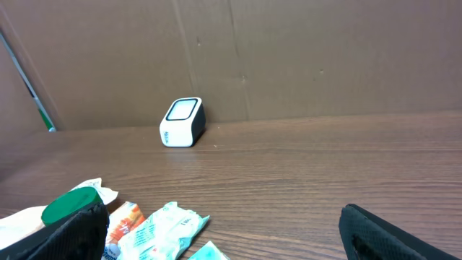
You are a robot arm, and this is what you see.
The estimated width of the scanner is 12.3 centimetres.
Seen from the camera, the green-lidded jar lies at a depth of 30.2 centimetres.
The scanner appears at a camera distance of 56.3 centimetres.
